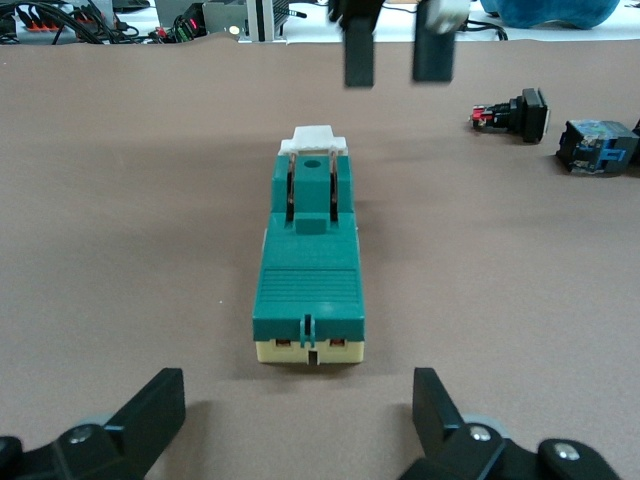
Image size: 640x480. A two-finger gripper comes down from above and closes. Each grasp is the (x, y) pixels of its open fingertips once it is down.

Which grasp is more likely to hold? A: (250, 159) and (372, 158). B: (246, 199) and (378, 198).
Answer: B

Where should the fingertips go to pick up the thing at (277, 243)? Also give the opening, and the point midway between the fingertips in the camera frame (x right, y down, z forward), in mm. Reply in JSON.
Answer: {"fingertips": [[250, 237], [374, 236]], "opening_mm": 65, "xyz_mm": [-5, -4, 203]}

